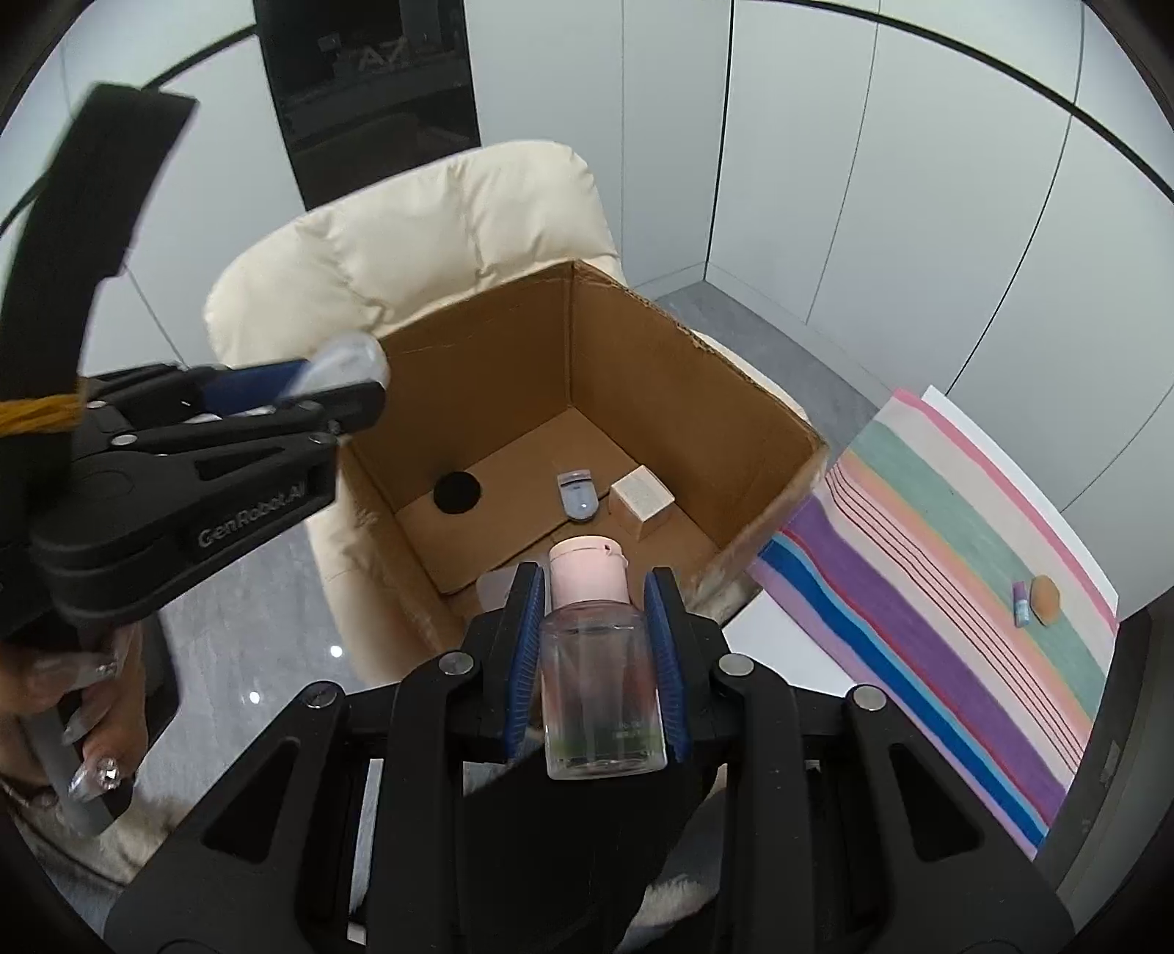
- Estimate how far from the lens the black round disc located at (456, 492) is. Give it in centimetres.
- ~49.3 centimetres
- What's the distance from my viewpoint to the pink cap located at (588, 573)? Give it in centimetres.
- ~11.1 centimetres
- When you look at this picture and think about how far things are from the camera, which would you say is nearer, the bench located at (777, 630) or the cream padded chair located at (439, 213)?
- the bench
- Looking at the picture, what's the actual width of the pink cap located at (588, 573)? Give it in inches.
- ~0.8 inches
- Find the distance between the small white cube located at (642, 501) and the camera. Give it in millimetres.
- ~437 millimetres
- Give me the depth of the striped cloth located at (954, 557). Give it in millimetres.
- ~391 millimetres
